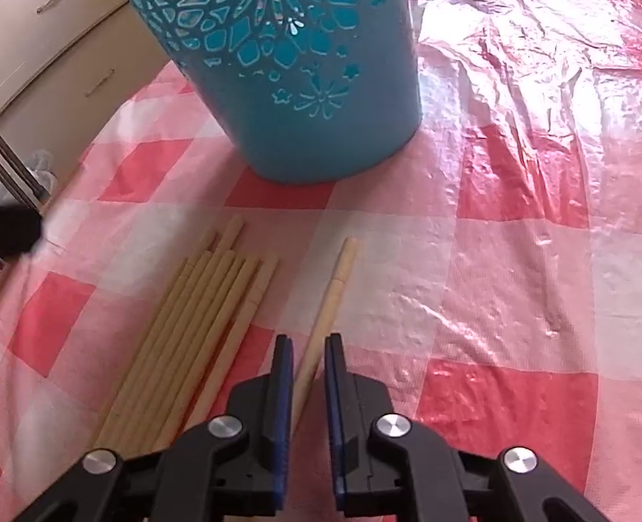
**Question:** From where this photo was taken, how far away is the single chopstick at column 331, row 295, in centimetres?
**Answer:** 14.4 centimetres.

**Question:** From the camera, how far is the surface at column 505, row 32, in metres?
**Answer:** 0.214 metres.

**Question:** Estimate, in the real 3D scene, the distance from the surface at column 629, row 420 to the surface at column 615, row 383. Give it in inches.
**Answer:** 0.5 inches.

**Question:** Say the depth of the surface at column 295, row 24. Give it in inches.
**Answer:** 4.6 inches.

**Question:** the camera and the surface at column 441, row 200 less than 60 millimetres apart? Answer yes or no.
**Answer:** No.

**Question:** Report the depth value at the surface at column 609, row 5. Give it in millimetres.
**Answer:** 206 millimetres.

